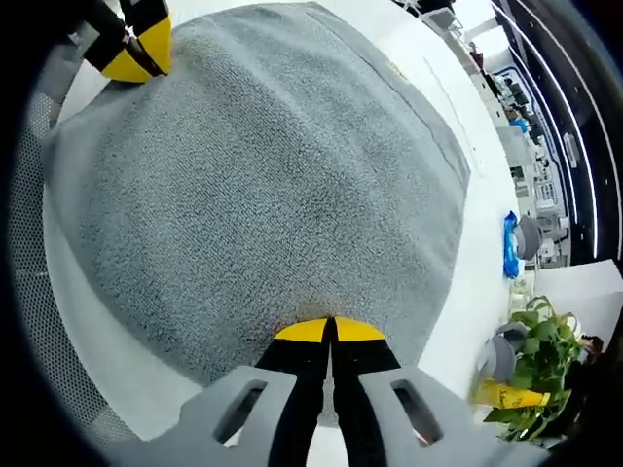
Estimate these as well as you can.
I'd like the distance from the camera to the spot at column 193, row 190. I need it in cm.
Depth: 8.7 centimeters.
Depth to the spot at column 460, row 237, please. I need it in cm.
I'd estimate 21.2 centimeters.
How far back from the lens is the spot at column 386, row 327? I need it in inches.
Maybe 5.2 inches.
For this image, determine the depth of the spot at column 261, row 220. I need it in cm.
The depth is 10.3 centimeters.
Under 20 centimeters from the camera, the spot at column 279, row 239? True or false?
true
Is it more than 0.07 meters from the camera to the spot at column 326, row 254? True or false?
true
